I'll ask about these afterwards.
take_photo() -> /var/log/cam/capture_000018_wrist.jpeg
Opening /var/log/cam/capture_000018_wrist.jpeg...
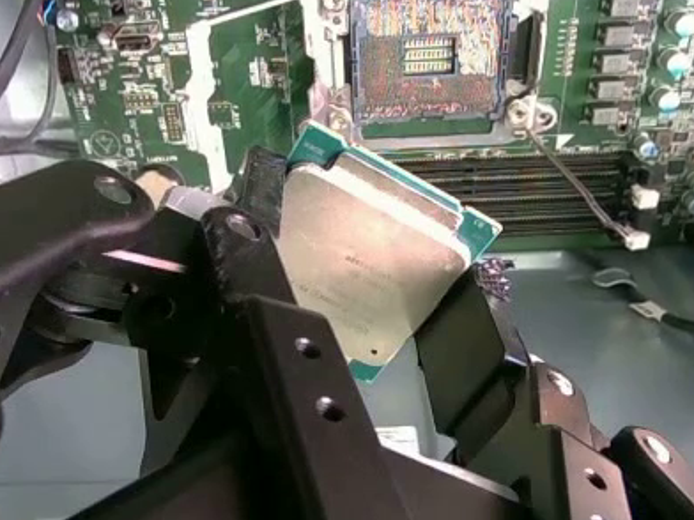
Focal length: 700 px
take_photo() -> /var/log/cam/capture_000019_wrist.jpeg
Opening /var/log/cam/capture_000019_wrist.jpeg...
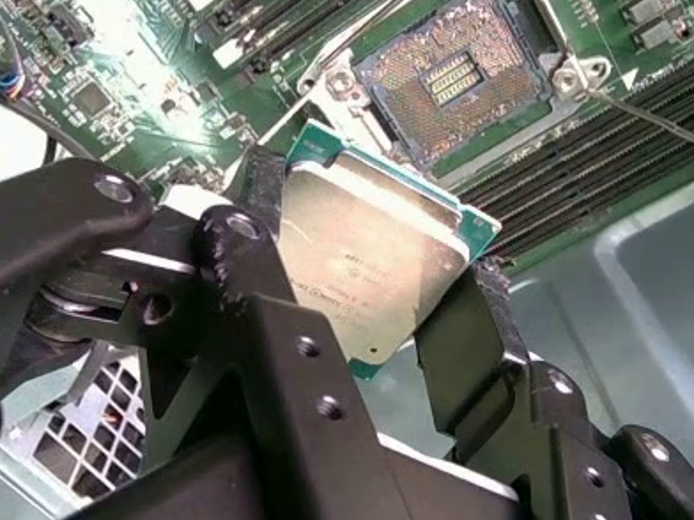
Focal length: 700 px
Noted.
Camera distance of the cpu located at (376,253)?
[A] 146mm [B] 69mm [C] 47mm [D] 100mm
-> A
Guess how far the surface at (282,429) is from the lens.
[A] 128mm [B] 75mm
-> B
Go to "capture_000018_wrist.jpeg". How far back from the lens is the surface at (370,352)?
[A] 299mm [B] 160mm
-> B
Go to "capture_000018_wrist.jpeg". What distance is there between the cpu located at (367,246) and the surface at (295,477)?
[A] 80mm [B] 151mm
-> A
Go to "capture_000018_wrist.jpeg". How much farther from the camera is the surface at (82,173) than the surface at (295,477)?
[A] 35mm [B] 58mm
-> A
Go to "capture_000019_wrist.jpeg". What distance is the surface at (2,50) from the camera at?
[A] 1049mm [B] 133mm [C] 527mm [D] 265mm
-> D
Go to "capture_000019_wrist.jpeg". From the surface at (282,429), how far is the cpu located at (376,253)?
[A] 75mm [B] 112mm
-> A
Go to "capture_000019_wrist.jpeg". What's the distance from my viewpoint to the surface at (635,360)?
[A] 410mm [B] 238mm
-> B
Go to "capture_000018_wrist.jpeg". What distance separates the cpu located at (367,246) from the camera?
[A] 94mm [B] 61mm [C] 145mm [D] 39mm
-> C
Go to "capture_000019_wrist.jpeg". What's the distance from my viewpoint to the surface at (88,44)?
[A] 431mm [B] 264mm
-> B
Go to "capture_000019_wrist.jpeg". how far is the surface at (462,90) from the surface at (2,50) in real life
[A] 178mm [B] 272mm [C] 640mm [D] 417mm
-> A
